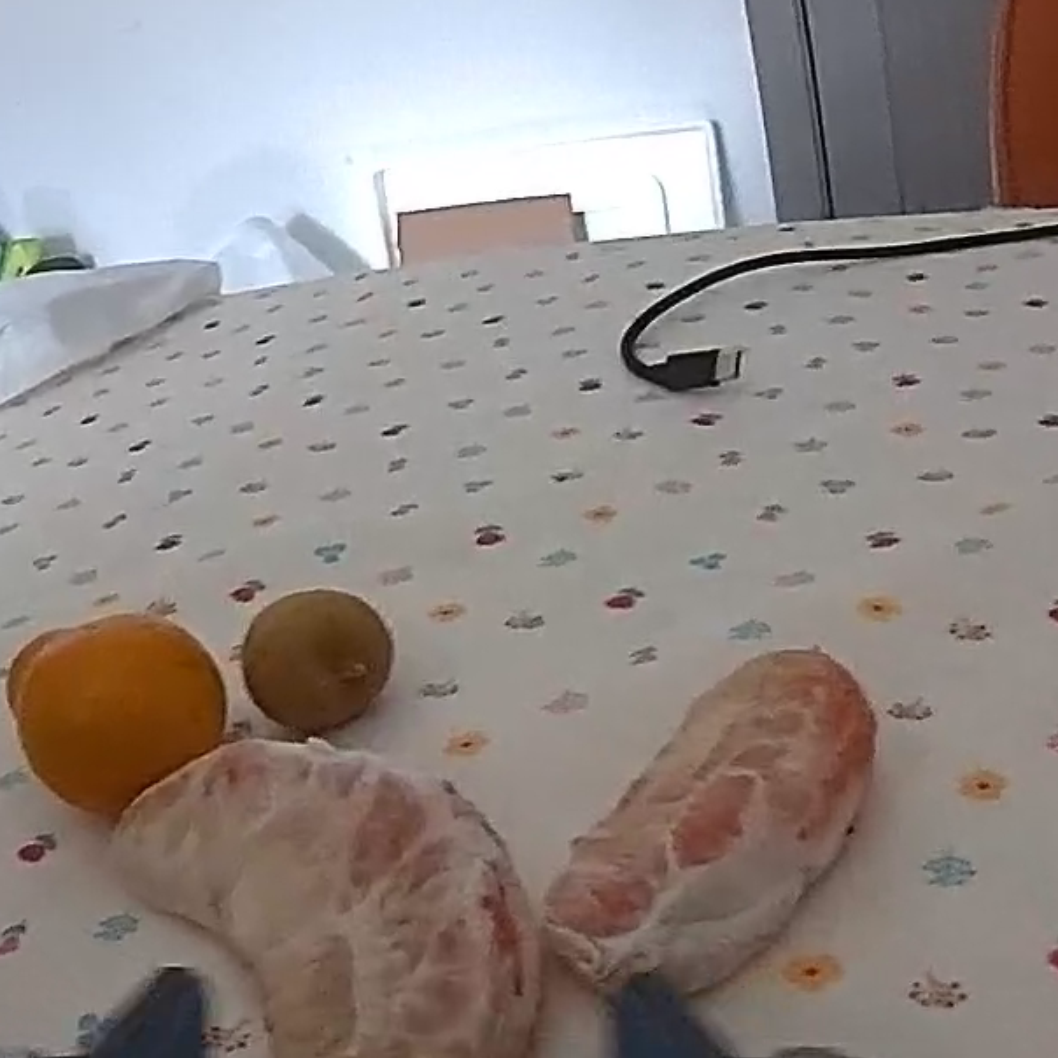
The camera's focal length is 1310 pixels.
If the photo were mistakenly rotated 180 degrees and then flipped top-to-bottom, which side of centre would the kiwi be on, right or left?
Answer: right
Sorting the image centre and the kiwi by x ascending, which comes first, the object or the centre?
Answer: the object
